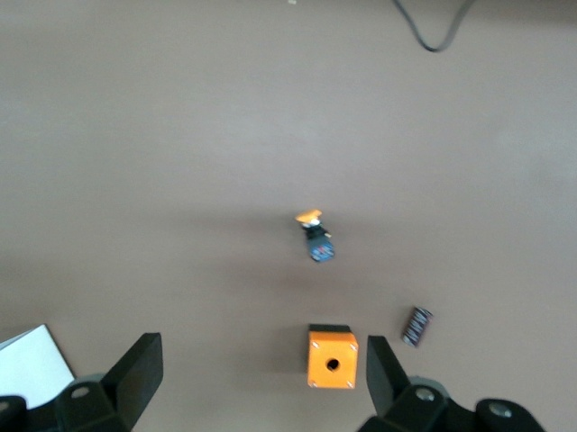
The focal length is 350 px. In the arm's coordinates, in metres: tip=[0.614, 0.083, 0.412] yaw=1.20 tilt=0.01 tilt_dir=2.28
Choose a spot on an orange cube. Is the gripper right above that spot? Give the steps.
Orange cube: at (333, 357)
Spot straight below the gripper: (280, 227)
Offset right in the picture ≈ 0.080 m
Offset up in the picture ≈ -0.200 m
Picture right, in the arm's axes = (cos(yaw), sin(yaw)) = (cos(1.20), sin(1.20)) = (0.362, 0.932)
Picture up, in the arm's axes = (-sin(yaw), cos(yaw)) = (-0.932, 0.362)
Move = offset right × picture right + offset up × picture up = 0.080 × (0.362, 0.932) + (-0.200) × (-0.932, 0.362) = (0.215, 0.002) m
Target = tip + move = (0.614, 0.083) + (0.215, 0.002) = (0.829, 0.085) m
Distance to move = √(0.215² + 0.002²) = 0.215 m
Lined up (within 0.02 m)? 0.215 ≥ 0.02, so no
